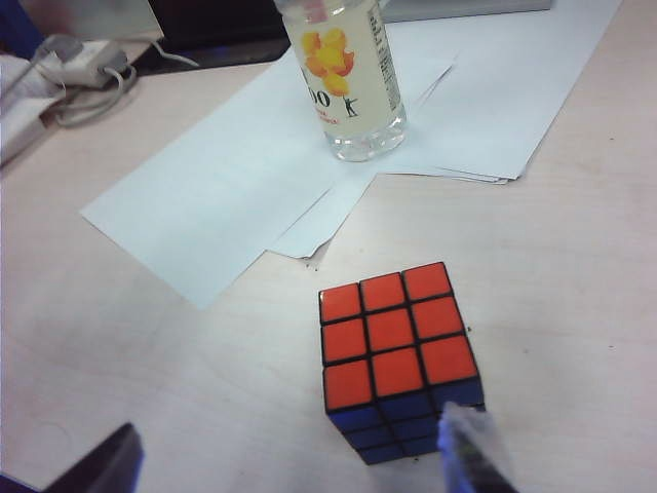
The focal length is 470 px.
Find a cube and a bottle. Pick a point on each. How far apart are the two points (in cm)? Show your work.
Cube: at (397, 358), depth ≈ 17.4 cm
Bottle: at (339, 40), depth ≈ 29.1 cm
Offset in the image plane ≈ 17.1 cm
Depth offset = 29.1 − 17.4 = 11.7 cm
Distance = √(offset in the image plane² + depth offset²) = √(17.1² + 11.7²) = 20.7 cm
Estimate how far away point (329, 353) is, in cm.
18.4
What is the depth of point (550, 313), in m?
0.232
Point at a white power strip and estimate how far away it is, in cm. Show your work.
Position in the image: (83, 71)
Edges: (39, 64), (126, 64)
Span in the image = 126 − 39 = 87 px
Physical span ≈ 11.7 cm
Depth = focal length × physical span ÷ span in the image = 470 × 11.7 ÷ 87 = 63.2 cm
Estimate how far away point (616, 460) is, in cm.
18.3
